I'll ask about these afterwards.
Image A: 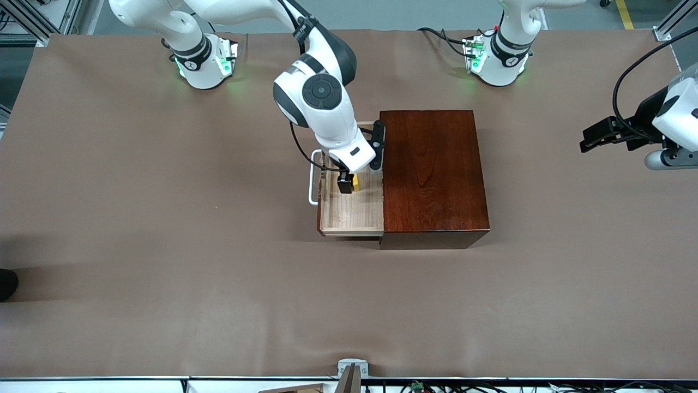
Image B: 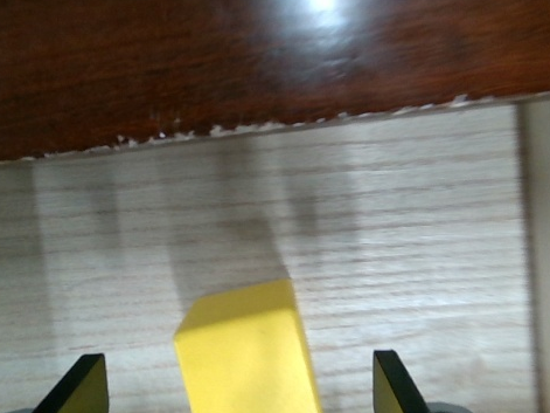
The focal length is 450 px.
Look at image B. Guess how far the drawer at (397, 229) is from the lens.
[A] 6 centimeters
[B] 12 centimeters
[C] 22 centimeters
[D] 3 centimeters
[C]
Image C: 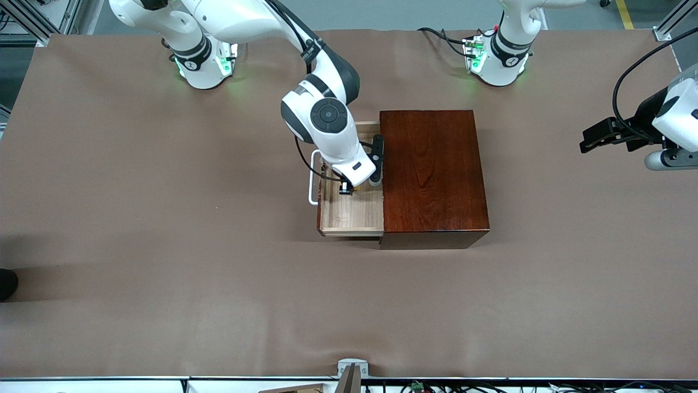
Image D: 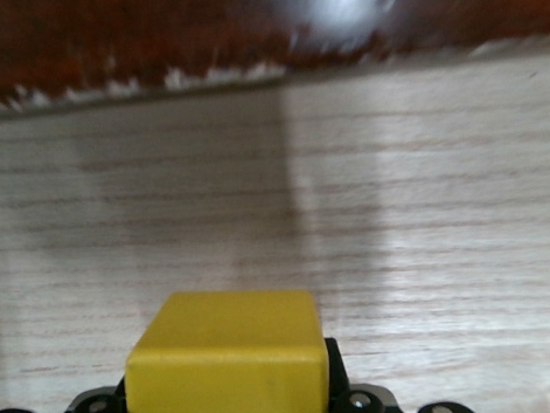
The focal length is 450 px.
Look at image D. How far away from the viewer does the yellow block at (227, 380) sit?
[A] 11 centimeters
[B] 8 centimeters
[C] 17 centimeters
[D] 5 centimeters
[A]
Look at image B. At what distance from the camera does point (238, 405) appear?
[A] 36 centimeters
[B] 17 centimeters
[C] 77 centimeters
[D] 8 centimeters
[B]
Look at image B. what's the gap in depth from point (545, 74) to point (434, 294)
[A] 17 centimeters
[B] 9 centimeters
[B]
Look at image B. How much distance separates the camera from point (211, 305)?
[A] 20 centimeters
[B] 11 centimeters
[A]
